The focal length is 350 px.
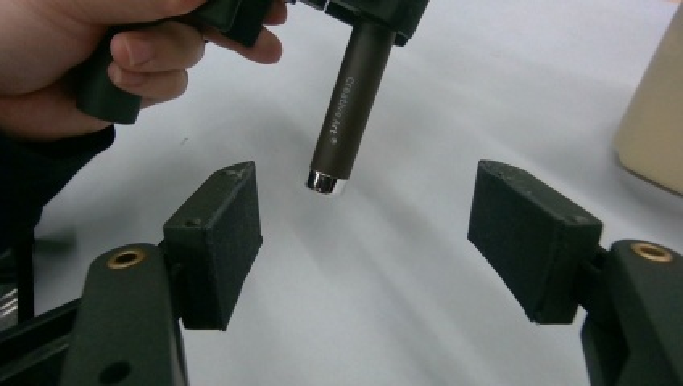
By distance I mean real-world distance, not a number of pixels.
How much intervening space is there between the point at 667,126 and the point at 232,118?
0.275 m

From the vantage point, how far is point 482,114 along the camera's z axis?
239 mm

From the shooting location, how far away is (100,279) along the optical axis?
64 millimetres

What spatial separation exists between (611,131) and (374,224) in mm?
153

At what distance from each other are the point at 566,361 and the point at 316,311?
0.111 meters

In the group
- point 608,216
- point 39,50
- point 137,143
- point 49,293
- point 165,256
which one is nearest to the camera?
point 165,256

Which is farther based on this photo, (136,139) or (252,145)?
(136,139)

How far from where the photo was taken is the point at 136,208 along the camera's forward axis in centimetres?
25.1

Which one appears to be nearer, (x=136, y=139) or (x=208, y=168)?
(x=208, y=168)

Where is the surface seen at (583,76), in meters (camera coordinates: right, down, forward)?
(0.169, -0.081, 0.242)

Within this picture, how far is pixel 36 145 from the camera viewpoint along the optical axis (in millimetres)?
165

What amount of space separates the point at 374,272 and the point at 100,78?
15.6 cm

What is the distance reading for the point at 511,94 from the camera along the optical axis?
0.245 m

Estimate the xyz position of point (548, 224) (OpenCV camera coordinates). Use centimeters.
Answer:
(4.5, 0.7, 7.6)

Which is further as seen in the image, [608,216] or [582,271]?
[608,216]

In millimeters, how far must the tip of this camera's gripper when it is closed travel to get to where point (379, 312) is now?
78

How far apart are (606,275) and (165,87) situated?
18.1 cm

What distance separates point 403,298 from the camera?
0.564 feet

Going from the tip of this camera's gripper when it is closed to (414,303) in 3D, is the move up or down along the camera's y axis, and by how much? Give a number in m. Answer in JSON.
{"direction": "down", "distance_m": 0.047}

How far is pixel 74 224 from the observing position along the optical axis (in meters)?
0.253

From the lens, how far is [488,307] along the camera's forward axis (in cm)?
16.1

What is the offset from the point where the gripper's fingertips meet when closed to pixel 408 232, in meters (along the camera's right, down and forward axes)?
(0.028, 0.016, 0.082)

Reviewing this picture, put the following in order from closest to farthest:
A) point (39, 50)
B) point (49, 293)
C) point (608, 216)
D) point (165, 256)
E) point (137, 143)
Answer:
point (165, 256) → point (39, 50) → point (608, 216) → point (49, 293) → point (137, 143)

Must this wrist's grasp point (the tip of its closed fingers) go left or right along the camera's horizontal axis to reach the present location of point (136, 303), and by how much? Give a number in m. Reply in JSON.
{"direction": "left", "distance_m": 0.043}

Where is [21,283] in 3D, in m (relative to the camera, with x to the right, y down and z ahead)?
(-0.209, 0.060, 0.228)

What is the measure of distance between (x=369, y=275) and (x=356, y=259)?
0.47 inches

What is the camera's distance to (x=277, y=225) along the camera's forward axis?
21.5 cm
